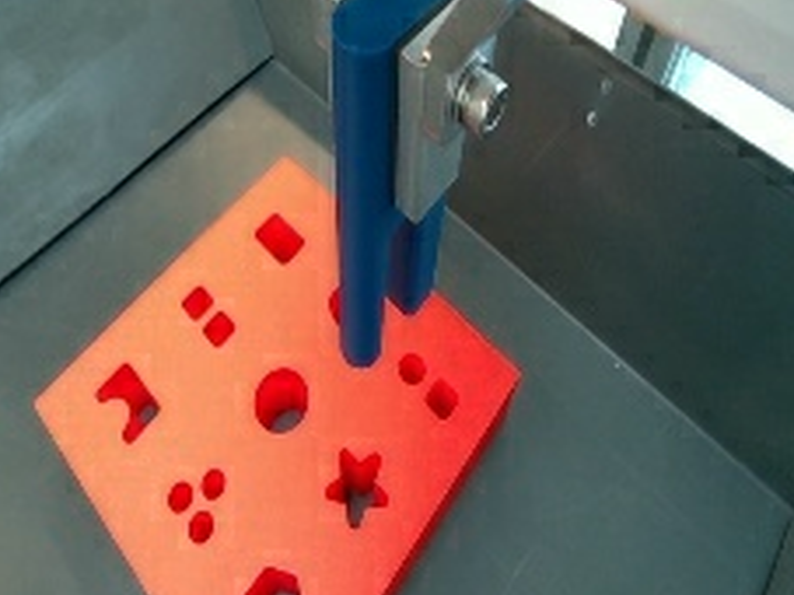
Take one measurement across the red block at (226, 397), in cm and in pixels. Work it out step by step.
Actual size ≈ 22.8 cm
Edges: (132, 304), (400, 571)
Size in the image = sqrt((400 - 132)^2 + (571 - 304)^2) = 378 px
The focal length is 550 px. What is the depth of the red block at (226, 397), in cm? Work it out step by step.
Distance = focal length * actual size / size in the image = 550 * 22.8 / 378 = 33.2 cm
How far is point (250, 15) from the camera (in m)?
0.569
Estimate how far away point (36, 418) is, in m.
0.403
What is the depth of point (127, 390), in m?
0.374
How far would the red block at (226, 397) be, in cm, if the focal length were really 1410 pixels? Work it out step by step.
Distance = focal length * actual size / size in the image = 1410 * 22.8 / 378 = 85.0 cm
